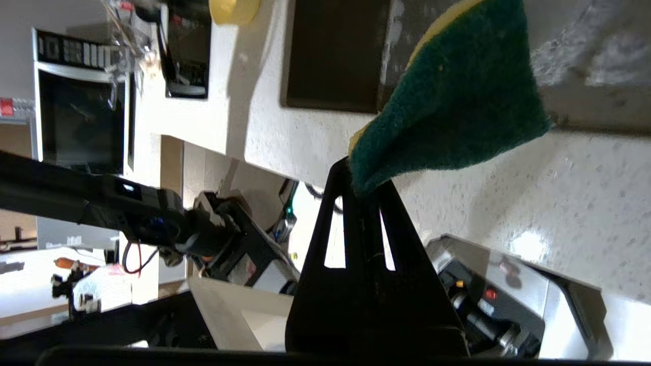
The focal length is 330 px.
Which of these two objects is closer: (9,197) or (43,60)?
(9,197)

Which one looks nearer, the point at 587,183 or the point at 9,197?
the point at 587,183

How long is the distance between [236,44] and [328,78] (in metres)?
0.21

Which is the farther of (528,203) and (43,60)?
(43,60)

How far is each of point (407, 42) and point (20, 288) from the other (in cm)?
342.8

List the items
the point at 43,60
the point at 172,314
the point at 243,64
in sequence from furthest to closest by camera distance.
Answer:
the point at 43,60
the point at 243,64
the point at 172,314

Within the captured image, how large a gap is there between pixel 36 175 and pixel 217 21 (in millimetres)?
371

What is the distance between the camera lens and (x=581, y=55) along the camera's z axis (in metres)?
0.38

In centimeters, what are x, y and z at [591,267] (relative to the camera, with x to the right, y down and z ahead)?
(17.9, 5.8, 22.1)

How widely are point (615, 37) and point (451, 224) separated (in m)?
0.29

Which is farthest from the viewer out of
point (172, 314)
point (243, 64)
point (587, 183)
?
point (243, 64)

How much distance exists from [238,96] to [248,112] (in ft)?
0.18

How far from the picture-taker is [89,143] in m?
1.20

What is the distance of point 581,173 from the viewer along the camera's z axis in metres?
0.22

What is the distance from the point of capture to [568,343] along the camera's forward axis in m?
0.74

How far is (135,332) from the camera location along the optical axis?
27.1cm

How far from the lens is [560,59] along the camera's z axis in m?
0.40

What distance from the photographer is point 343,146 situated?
0.40 m

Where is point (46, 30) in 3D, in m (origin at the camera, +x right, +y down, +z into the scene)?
(-0.885, -0.476, 1.022)

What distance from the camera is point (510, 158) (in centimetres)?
25.7

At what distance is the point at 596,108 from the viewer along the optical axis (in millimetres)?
372

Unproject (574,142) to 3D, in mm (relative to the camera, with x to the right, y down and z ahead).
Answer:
(170, -27, 224)

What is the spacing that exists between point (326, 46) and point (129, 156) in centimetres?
108.7
